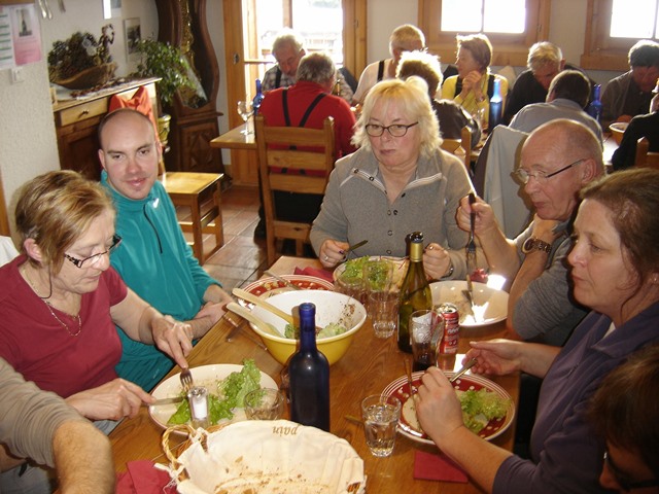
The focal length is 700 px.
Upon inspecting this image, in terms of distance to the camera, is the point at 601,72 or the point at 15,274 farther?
the point at 601,72

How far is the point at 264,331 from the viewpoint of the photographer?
1.77 m

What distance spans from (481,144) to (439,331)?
8.73 feet

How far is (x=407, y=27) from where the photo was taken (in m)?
5.20

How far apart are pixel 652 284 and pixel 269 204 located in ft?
9.03

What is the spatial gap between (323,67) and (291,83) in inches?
46.9

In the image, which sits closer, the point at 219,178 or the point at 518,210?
the point at 518,210

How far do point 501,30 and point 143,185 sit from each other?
4.55 meters

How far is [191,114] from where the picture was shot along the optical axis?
573 cm

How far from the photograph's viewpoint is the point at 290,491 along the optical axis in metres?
1.31

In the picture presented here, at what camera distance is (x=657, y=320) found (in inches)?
54.0

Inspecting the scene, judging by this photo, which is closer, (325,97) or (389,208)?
(389,208)

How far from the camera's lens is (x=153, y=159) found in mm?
2318

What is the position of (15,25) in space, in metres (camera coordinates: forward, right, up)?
(3.57, -1.60, 1.13)

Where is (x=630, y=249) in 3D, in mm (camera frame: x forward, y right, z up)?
(1420, 611, -5)

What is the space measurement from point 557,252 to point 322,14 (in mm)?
4653

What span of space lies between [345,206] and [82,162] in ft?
8.15

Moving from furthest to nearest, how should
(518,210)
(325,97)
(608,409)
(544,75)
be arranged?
(544,75) > (325,97) > (518,210) > (608,409)

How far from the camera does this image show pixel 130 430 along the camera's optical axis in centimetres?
156

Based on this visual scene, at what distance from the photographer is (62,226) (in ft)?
5.57

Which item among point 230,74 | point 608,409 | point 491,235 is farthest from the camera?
point 230,74

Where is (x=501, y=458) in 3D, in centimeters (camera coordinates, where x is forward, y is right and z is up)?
(141, 35, -43)

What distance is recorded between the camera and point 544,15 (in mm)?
5762
